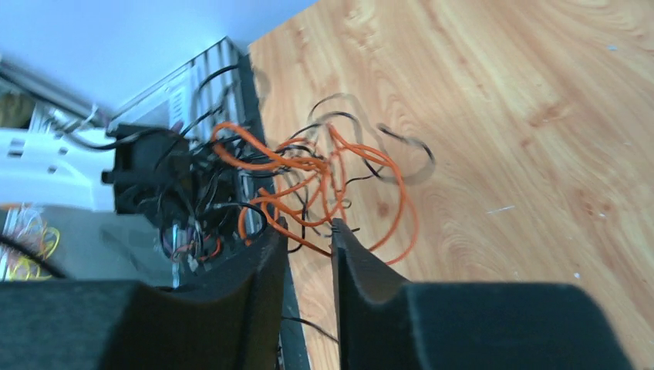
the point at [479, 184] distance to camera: 301 millimetres
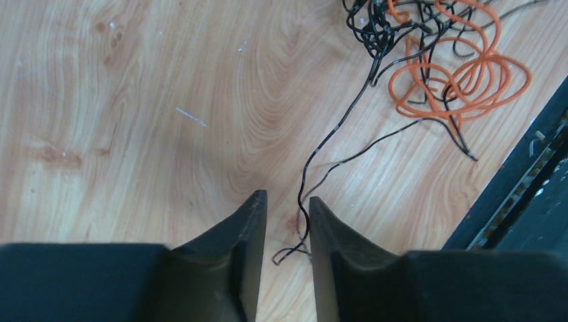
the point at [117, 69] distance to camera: 179 millimetres
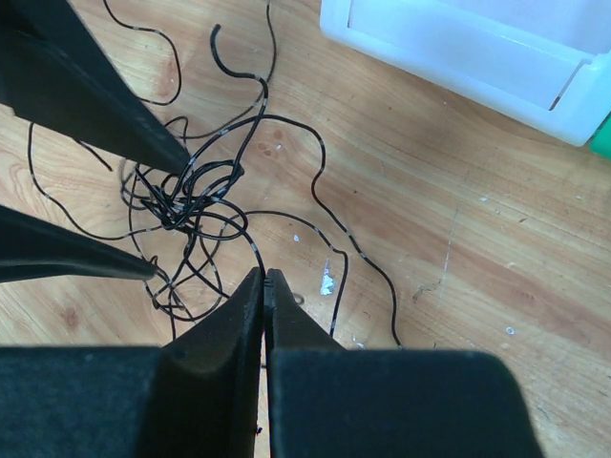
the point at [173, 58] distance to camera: 259 millimetres
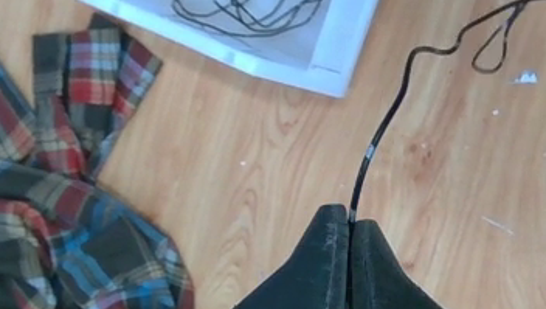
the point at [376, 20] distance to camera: 438 millimetres
